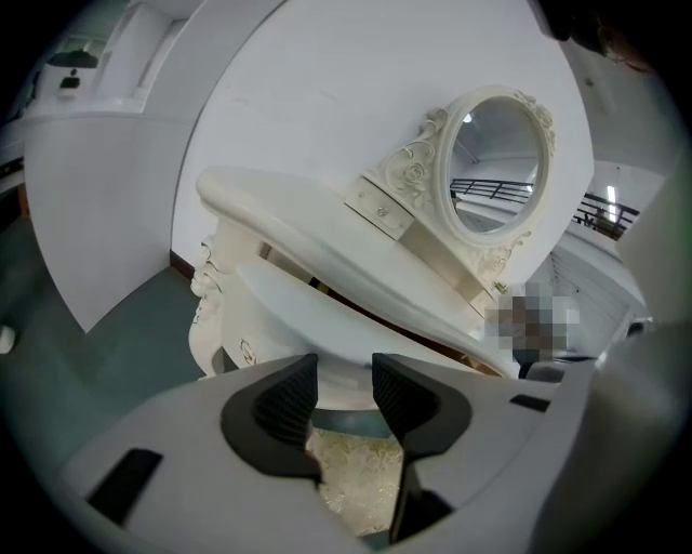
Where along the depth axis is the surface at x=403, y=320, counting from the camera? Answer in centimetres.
14.9

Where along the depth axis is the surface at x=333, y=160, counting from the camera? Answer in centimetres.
45.0

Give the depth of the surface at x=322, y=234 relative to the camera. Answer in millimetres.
145

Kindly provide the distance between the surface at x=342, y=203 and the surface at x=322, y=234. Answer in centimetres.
27.3

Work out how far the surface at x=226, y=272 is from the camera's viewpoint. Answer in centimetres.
16.7

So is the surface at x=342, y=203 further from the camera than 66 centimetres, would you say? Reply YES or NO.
NO

